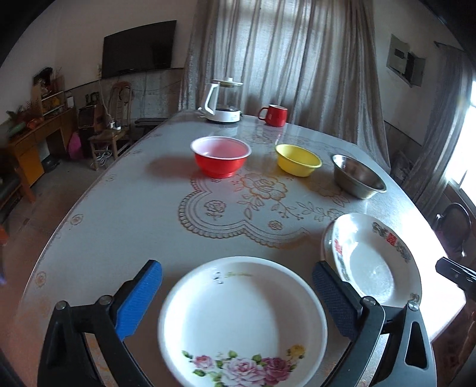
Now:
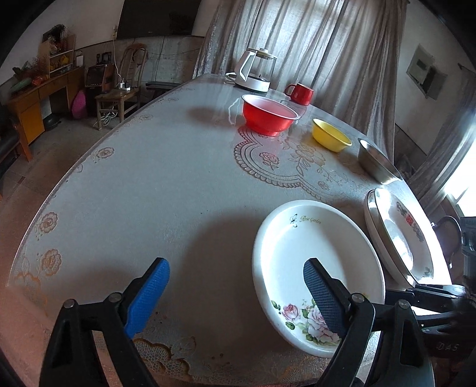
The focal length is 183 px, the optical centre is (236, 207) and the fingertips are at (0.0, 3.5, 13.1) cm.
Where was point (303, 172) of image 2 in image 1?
[252, 215]
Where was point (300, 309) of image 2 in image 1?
[214, 360]
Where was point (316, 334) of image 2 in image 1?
[230, 383]
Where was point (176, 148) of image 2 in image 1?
[130, 210]
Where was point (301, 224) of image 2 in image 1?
[227, 280]
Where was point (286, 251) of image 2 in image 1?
[207, 307]
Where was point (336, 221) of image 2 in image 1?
[269, 273]
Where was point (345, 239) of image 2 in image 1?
[281, 290]
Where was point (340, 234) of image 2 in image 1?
[275, 285]
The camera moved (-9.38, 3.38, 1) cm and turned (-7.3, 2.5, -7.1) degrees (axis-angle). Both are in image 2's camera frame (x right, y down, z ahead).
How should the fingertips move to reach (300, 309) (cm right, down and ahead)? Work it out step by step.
Same point in image 1: (214, 360)
Lens distortion: too large to triangulate
Estimated depth ≈ 12.6 cm
Right of the camera ≈ 5.2 cm
Down from the camera ≈ 8.3 cm
From the fingertips = (right, down, depth) - fingertips = (5.2, 8.3, 12.6) - (0.0, 3.5, 13.1) = (5.2, 4.8, -0.5) cm
Between the fingers? no
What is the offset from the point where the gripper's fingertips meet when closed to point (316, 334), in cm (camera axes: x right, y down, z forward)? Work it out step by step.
Same point in image 1: (230, 383)
Lens distortion: too large to triangulate
Estimated depth ≈ 11.2 cm
Right of the camera ≈ 6.5 cm
Down from the camera ≈ 10.3 cm
From the fingertips = (right, down, depth) - fingertips = (6.5, 10.3, 11.2) - (0.0, 3.5, 13.1) = (6.5, 6.8, -1.9) cm
Between the fingers? no
